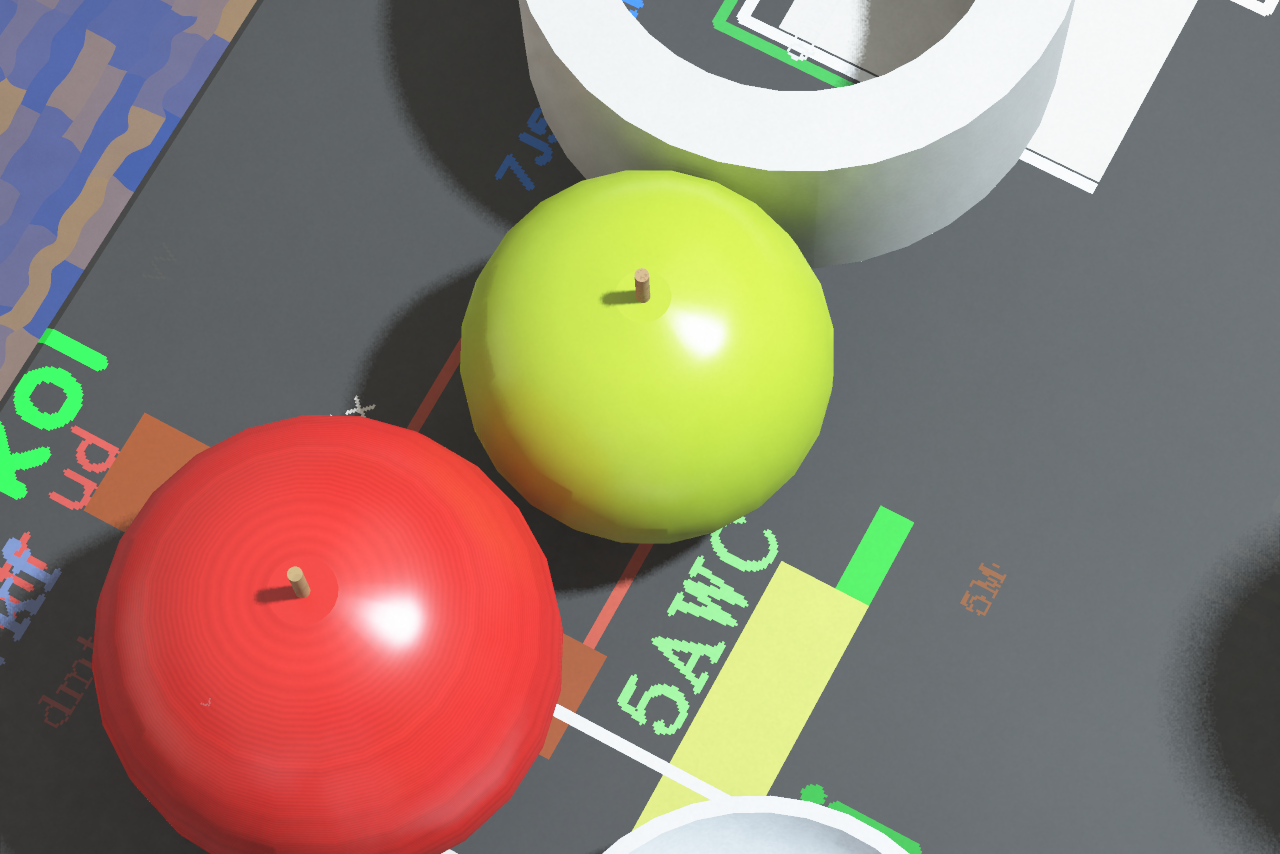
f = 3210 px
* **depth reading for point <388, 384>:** 24.3in
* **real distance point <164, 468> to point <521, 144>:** 3.7in
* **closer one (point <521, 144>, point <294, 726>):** Point <294, 726>
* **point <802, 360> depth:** 22.2in
